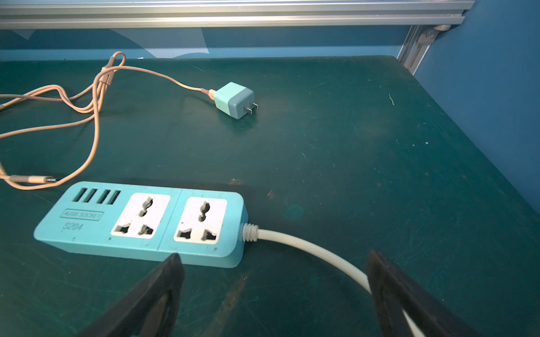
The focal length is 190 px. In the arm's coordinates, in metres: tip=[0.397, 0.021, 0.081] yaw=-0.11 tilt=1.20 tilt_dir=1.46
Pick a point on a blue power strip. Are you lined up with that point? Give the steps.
Blue power strip: at (140, 222)
Spot straight below the gripper: (271, 293)
Offset right in the image ≈ -0.106 m
Offset up in the image ≈ 0.039 m
Image right, in the arm's axes = (cos(yaw), sin(yaw)) = (cos(-0.11), sin(-0.11)) = (0.994, -0.110)
Image up, in the arm's axes = (-sin(yaw), cos(yaw)) = (0.110, 0.994)
Move = offset right × image right + offset up × image up = -0.106 × (0.994, -0.110) + 0.039 × (0.110, 0.994) = (-0.101, 0.050) m
Target = tip + move = (0.397, 0.021) + (-0.101, 0.050) = (0.296, 0.071) m
Length of the move = √((-0.101)² + 0.050²) = 0.113 m
Lined up (within 0.02 m)? 0.113 ≥ 0.02, so no
